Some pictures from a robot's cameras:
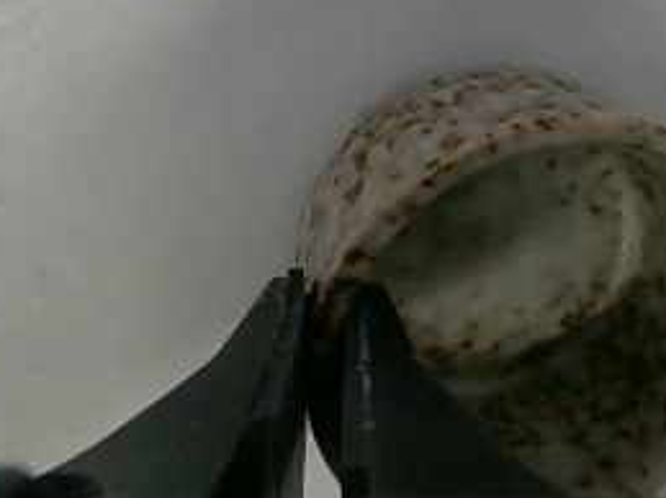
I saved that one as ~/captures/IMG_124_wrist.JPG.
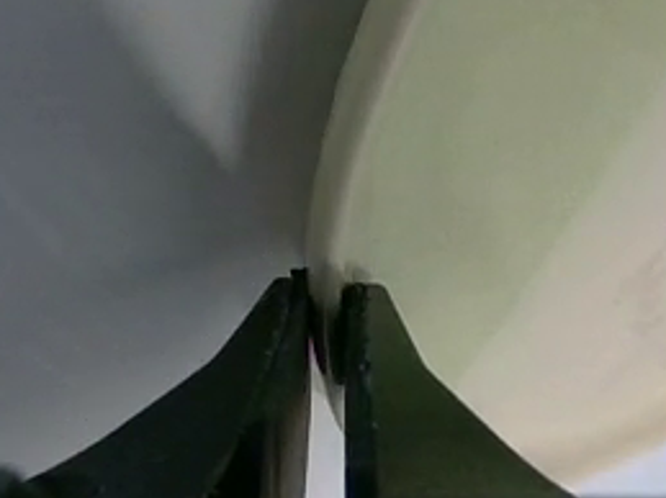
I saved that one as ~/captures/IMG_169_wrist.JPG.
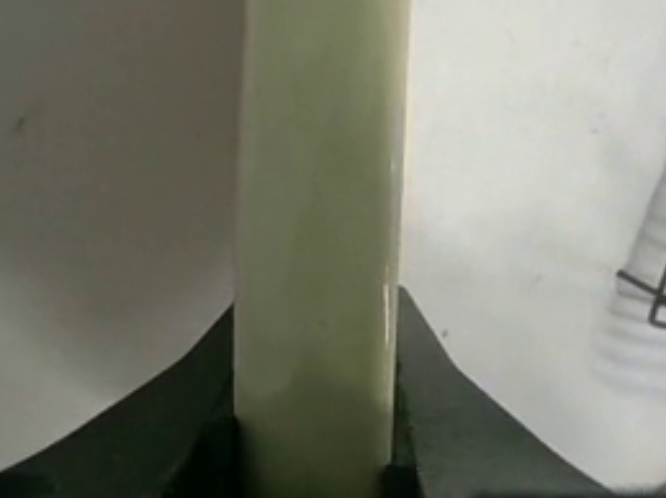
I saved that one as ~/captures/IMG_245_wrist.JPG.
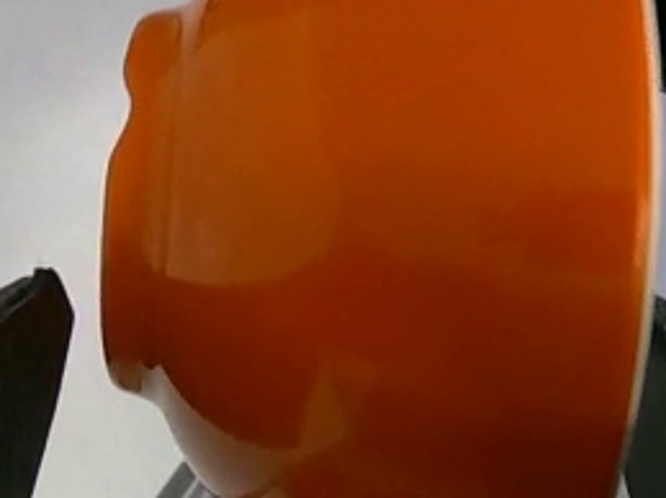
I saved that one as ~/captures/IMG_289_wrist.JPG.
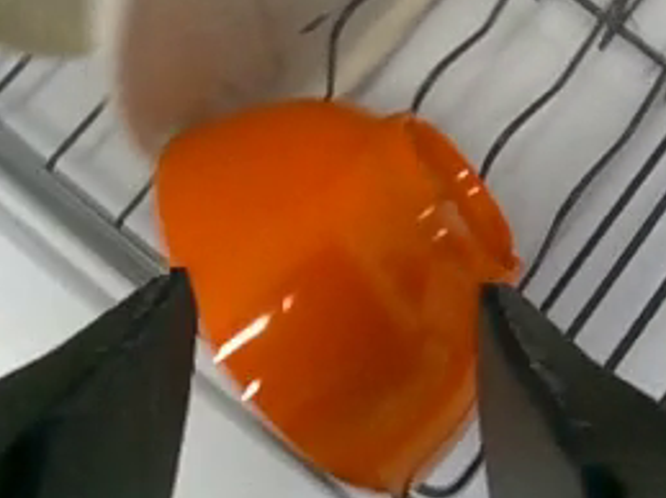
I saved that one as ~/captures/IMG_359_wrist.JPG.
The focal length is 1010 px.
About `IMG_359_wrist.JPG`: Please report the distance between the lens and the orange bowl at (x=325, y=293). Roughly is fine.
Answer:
23 centimeters.
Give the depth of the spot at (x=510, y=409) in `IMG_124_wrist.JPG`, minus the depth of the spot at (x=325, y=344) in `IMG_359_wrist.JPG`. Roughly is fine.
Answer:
-5 centimeters.
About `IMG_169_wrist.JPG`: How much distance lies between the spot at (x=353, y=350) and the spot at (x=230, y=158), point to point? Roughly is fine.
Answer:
4 centimeters.
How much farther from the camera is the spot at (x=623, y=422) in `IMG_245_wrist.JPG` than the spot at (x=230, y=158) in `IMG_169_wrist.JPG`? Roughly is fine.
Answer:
42 centimeters.
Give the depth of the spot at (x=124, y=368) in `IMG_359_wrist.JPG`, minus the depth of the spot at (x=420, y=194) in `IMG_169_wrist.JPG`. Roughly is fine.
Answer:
-5 centimeters.
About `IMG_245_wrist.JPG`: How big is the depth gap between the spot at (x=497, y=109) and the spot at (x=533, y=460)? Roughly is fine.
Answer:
27 centimeters.
